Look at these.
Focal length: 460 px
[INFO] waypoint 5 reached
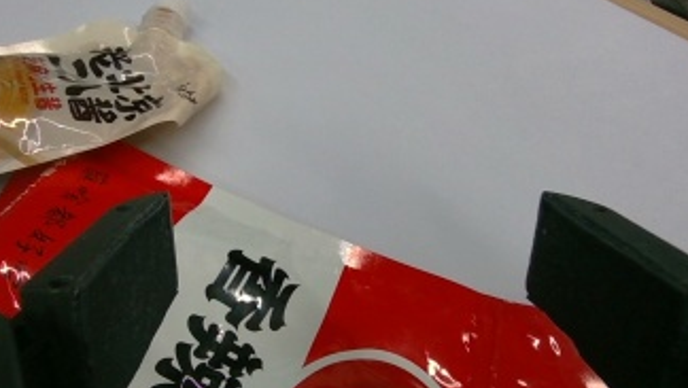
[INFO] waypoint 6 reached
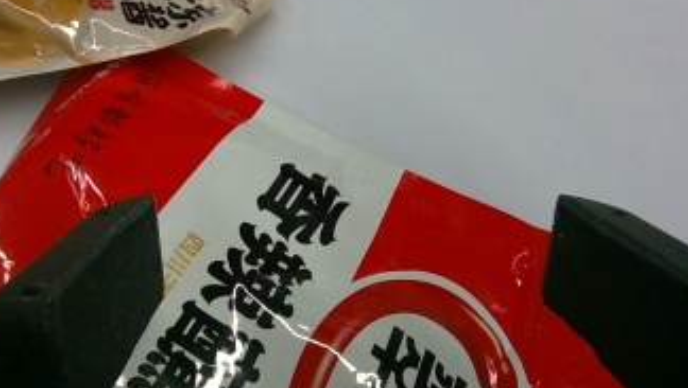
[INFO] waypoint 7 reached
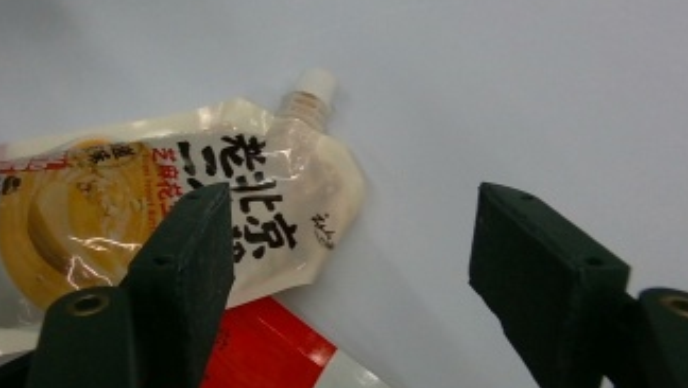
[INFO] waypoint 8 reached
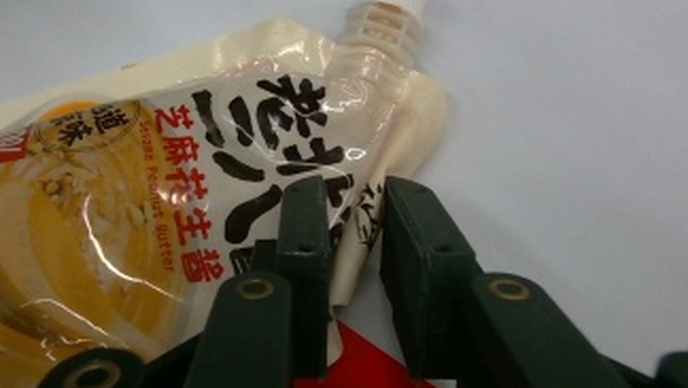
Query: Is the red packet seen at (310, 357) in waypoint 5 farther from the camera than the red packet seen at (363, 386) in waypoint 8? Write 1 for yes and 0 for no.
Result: 1
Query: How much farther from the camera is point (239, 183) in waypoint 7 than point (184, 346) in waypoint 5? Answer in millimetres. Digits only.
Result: 43
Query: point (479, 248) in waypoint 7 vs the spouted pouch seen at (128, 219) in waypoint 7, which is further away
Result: spouted pouch seen at (128, 219) in waypoint 7
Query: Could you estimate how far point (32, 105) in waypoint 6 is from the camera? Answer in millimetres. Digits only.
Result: 152
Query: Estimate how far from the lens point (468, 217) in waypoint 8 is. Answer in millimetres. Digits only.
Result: 118
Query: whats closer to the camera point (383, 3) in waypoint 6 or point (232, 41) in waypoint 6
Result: point (232, 41) in waypoint 6
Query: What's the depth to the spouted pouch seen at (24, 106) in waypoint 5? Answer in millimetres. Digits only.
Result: 155
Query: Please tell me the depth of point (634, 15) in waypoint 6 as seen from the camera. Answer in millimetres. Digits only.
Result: 259
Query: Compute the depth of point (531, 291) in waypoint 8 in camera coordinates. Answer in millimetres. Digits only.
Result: 69
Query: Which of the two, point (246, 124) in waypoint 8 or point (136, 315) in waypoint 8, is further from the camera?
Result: point (246, 124) in waypoint 8
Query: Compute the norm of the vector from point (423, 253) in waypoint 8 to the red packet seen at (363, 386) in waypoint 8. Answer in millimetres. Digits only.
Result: 33
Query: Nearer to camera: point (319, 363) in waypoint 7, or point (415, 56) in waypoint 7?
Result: point (319, 363) in waypoint 7
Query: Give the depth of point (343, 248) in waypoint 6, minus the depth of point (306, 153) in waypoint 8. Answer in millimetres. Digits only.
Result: 48
